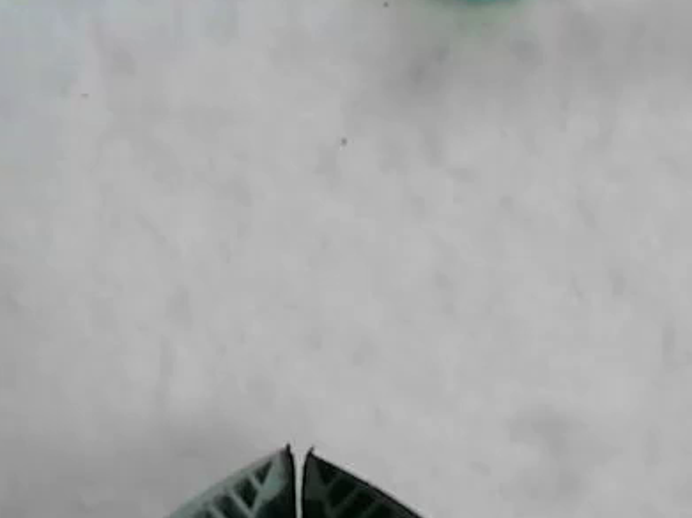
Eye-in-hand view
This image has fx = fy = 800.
Query: What's the camera depth reading for point [590, 207], in metres? Digits only.
Result: 0.197
Query: Which lies at a shorter distance from the camera: point [676, 474] or point [335, 76]?
Result: point [676, 474]
Query: Could you check if point [590, 73] is closer to the camera than 0.3 metres?
Result: Yes
Query: Distance of point [377, 39] from the lens, in metres? Digits only.
Result: 0.211
